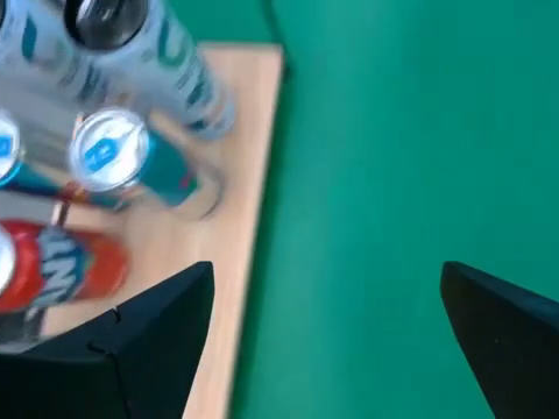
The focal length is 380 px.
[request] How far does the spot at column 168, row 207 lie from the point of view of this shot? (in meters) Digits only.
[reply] 0.294
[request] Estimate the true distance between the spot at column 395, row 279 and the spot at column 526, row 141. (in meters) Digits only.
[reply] 0.183
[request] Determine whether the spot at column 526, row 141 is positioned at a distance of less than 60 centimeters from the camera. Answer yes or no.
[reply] yes
